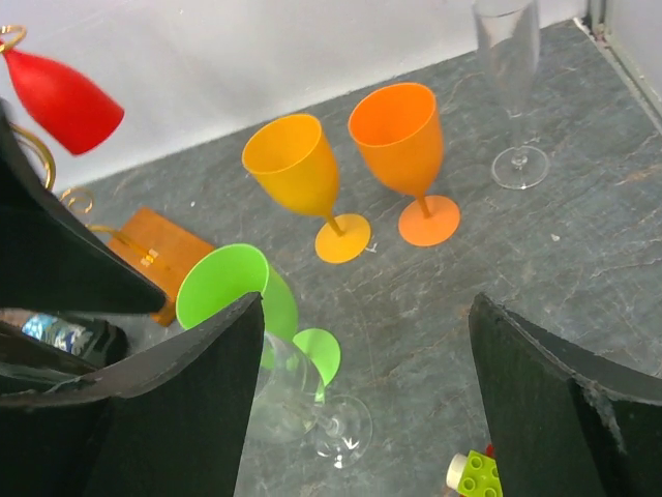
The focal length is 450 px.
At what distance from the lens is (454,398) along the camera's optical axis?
1.324ft

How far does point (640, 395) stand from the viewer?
0.202 ft

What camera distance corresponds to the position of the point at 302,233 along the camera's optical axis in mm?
599

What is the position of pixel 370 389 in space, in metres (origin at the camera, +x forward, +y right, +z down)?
(0.441, 0.040, 0.140)

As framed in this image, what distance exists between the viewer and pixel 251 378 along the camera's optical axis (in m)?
0.133

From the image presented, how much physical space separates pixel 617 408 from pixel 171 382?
72 mm

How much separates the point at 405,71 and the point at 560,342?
69.9 centimetres

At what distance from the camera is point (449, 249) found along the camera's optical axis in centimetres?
49.5

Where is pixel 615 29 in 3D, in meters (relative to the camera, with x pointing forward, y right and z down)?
(0.616, 0.418, -0.321)

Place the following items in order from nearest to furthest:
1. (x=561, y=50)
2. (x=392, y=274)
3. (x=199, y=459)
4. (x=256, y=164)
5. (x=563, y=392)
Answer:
(x=563, y=392) → (x=199, y=459) → (x=256, y=164) → (x=392, y=274) → (x=561, y=50)

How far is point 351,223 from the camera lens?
1.873ft

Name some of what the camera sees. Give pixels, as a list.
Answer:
- tall clear glass [509, 51]

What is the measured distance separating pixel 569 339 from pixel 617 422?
15.10 inches

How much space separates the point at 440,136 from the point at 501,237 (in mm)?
142

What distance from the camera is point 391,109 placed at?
0.441 metres

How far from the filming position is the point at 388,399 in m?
0.428

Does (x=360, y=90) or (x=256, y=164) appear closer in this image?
(x=256, y=164)

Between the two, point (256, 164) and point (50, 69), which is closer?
point (256, 164)
